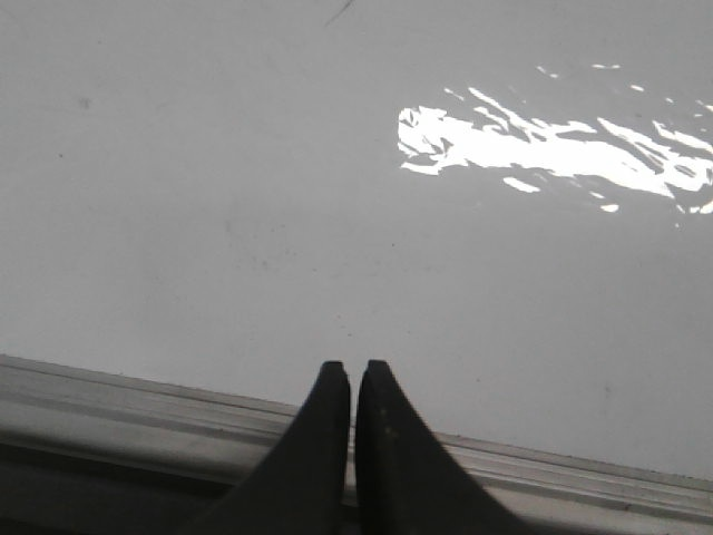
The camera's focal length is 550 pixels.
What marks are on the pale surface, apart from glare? It has a few faint, scattered dark specks and smudges.
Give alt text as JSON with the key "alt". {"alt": "Two dark gripper fingers in front of a plain, pale grey surface with a metallic edge and a bright patch of glare"}
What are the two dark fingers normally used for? Gripping and holding objects
What's the camera depth reading for the whiteboard near (224, 201)? Give it in centimetres. Leave out the unit. 17.5
